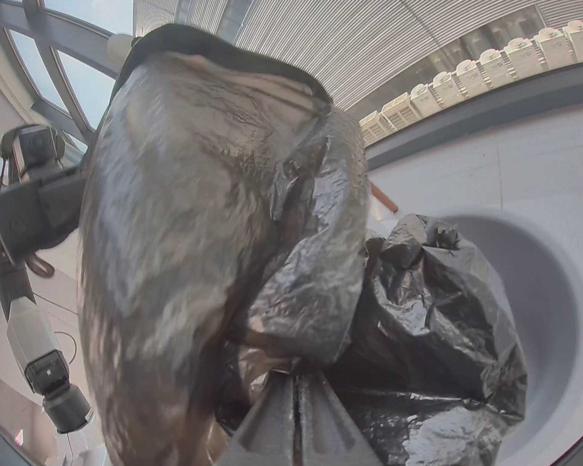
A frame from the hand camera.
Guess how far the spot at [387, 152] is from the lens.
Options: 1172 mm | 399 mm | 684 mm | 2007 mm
684 mm

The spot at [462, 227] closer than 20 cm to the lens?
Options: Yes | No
No

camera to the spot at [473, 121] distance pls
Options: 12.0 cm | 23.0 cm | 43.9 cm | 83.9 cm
43.9 cm

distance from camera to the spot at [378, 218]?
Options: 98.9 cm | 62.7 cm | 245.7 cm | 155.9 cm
62.7 cm

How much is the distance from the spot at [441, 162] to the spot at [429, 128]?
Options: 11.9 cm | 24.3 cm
11.9 cm

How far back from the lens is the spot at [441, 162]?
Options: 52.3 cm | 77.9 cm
52.3 cm

